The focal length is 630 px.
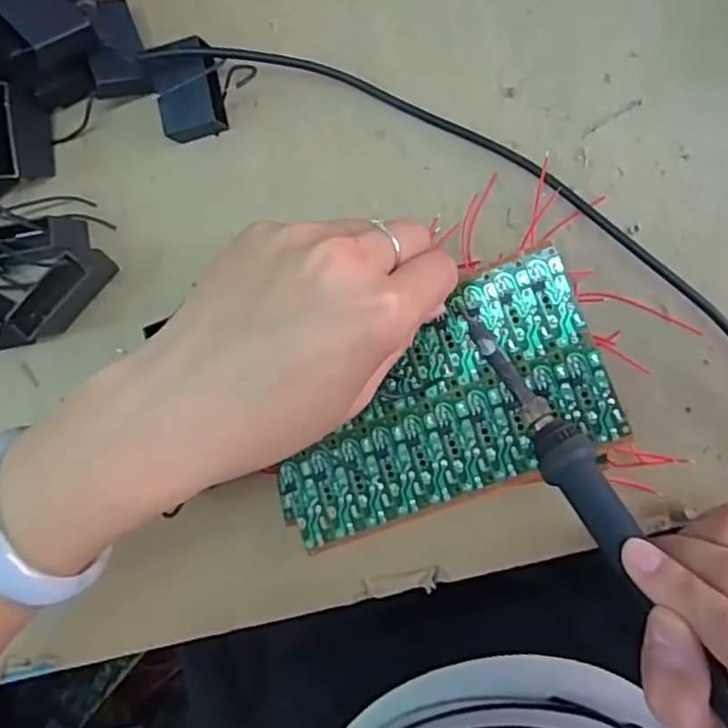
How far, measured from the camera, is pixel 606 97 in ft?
0.923

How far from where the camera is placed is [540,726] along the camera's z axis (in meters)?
0.362

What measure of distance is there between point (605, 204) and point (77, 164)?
0.286 m

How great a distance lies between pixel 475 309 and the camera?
284mm

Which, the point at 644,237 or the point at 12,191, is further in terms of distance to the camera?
the point at 12,191

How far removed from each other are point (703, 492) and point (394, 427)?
0.148 metres

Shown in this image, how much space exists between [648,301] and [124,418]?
0.747 ft

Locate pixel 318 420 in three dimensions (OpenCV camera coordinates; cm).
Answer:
(-1.4, 1.6, 21.9)

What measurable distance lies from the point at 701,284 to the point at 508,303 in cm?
9.5

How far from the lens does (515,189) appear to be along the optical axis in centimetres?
29.8

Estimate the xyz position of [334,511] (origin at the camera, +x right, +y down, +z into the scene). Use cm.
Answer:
(-1.2, 6.5, 31.2)

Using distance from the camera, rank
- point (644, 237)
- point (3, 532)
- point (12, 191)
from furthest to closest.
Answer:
point (12, 191) → point (644, 237) → point (3, 532)

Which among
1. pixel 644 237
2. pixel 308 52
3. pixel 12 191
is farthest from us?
pixel 12 191

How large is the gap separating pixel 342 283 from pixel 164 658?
0.777 metres

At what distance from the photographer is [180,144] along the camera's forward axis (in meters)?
0.336

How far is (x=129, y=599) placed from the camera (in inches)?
14.83

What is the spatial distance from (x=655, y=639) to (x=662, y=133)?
0.705 ft

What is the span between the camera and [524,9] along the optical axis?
286 millimetres

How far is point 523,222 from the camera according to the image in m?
0.298

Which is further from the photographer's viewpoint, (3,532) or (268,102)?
(268,102)

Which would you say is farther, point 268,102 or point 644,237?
point 268,102

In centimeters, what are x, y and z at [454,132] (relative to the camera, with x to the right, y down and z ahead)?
(4.6, -11.9, 30.1)

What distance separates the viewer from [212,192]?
13.29 inches
